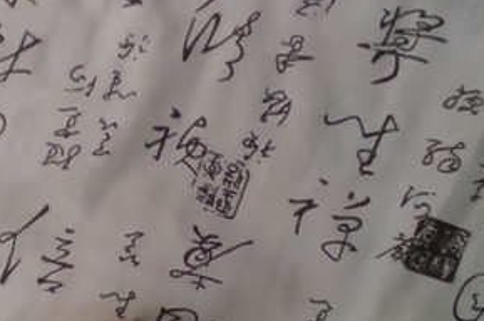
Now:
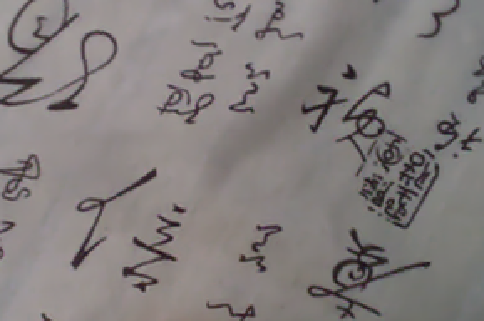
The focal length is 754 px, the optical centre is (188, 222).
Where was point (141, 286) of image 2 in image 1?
[52, 289]
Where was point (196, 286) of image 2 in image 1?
[91, 283]
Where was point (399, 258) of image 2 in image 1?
[229, 240]
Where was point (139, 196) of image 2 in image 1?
[40, 226]
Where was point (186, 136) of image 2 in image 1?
[65, 178]
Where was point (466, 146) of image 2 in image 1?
[265, 153]
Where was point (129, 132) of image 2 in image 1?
[24, 181]
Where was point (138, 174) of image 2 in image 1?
[36, 210]
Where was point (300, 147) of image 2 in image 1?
[149, 173]
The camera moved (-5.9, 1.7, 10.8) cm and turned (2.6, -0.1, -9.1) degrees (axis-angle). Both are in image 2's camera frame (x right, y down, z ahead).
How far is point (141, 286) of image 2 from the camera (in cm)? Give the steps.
Same point in image 1: (52, 289)
Lens distortion: small
Corrected for the turn = (52, 289) rotated by (-2.6, 0.1, 9.1) degrees = (41, 301)
Parallax in x = 41 - 141 = -100 px
Pixels from centre = 41 - 188 = -147 px
Depth = (focal length * move right - pixels from centre * move ahead) / parallax = (754 * (-5.9) - (-147) * 10.8) / (-100) = (-4448.6 - (-1587.6)) / (-100) = -2861 / (-100) = 28.6 cm
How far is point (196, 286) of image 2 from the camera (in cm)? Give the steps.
Same point in image 1: (91, 283)
Lens distortion: small
Corrected for the turn = (91, 283) rotated by (-2.6, 0.1, 9.1) degrees = (81, 301)
Parallax in x = 81 - 196 = -115 px
Pixels from centre = 81 - 188 = -107 px
Depth = (focal length * move right - pixels from centre * move ahead) / parallax = (754 * (-5.9) - (-107) * 10.8) / (-115) = (-4448.6 - (-1155.6)) / (-115) = -3293 / (-115) = 28.6 cm
